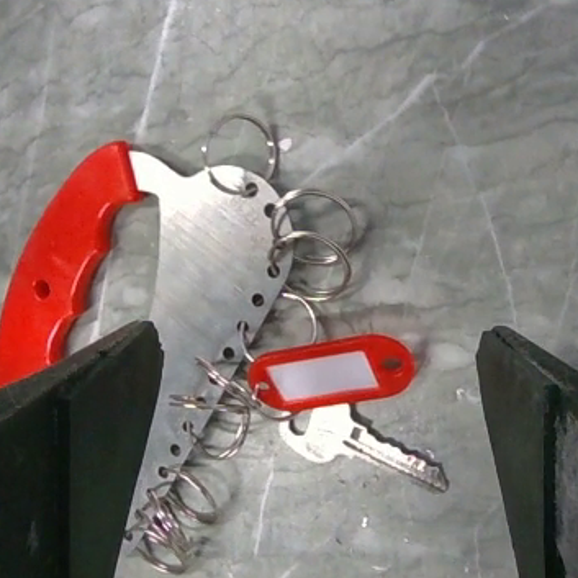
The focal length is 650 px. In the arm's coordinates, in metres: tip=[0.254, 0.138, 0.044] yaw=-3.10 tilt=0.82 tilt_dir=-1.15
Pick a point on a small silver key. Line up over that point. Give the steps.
Small silver key: at (334, 434)
Where the gripper would land: (381, 301)
Gap right in the picture ≈ -0.014 m
Gap up in the picture ≈ -0.041 m
Picture right, in the arm's axes = (cos(yaw), sin(yaw)) = (cos(-3.10), sin(-3.10)) = (-0.999, -0.042)
Picture up, in the arm's axes = (-sin(yaw), cos(yaw)) = (0.042, -0.999)
Move = gap right × picture right + gap up × picture up = -0.014 × (-0.999, -0.042) + (-0.041) × (0.042, -0.999) = (0.012, 0.042) m
New position = tip + move = (0.254, 0.138) + (0.012, 0.042) = (0.266, 0.180) m
Length of the move = √(0.012² + 0.042²) = 0.044 m
Lined up before moving (within 0.02 m)? 0.044 ≥ 0.02, so no
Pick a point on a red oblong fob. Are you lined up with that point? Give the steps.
Red oblong fob: at (356, 369)
Where the gripper would land: (381, 301)
Gap right in the picture ≈ -0.004 m
Gap up in the picture ≈ -0.018 m
Picture right, in the arm's axes = (cos(yaw), sin(yaw)) = (cos(-3.10), sin(-3.10)) = (-0.999, -0.042)
Picture up, in the arm's axes = (-sin(yaw), cos(yaw)) = (0.042, -0.999)
Move = gap right × picture right + gap up × picture up = -0.004 × (-0.999, -0.042) + (-0.018) × (0.042, -0.999) = (0.003, 0.018) m
New position = tip + move = (0.254, 0.138) + (0.003, 0.018) = (0.257, 0.156) m
Length of the move = √(0.003² + 0.018²) = 0.018 m
Lined up (within 0.02 m)? 0.018 < 0.02, so yes
